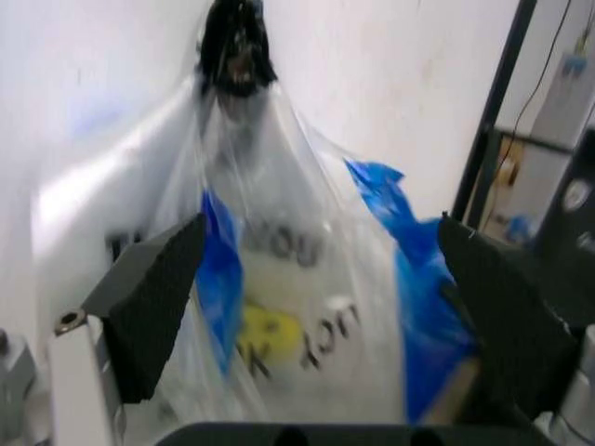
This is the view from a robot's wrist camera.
What's the camera depth reading for the spot at pixel (66, 264)? Answer in a sentence.
=> It's 0.214 meters away.
So how far away from us is the spot at pixel (557, 236) in this picture? Answer in a sentence.
=> It's roughly 0.585 meters from the lens.
Of the spot at pixel (155, 150) and the spot at pixel (471, 244), which sits deeper in the scene? Answer in a sentence.
=> I think the spot at pixel (155, 150).
Find the distance between the spot at pixel (138, 172) and the camera. Tell me briefly.
=> Roughly 0.245 meters.
